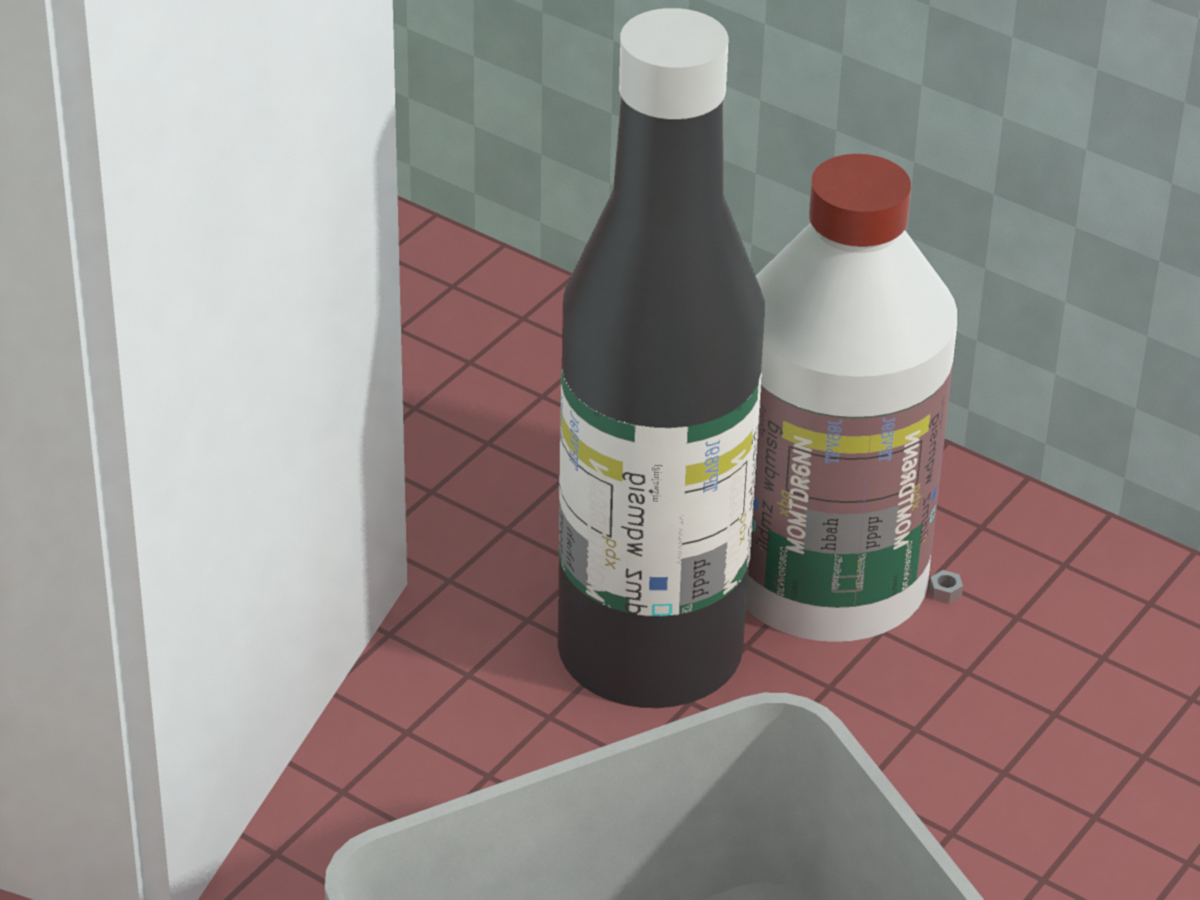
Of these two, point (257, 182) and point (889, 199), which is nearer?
point (257, 182)

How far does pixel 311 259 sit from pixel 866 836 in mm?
225

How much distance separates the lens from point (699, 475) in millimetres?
980

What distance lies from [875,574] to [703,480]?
0.303 feet

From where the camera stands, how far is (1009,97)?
1339 millimetres

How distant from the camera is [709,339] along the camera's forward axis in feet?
3.12

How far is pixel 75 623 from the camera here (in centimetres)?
88.9

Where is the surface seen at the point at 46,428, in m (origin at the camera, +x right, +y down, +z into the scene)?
(-0.142, -0.006, 0.846)

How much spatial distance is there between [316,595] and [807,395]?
6.36 inches

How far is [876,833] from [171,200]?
0.27 m

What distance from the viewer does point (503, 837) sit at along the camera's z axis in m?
0.91

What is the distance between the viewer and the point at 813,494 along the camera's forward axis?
1026 mm

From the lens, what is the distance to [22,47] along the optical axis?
2.522 ft

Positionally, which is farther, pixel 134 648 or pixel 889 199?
pixel 889 199

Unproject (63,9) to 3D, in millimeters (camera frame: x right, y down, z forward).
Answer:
(-124, -102, 761)

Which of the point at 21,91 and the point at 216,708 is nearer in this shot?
the point at 21,91

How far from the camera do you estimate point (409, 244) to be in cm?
122.5
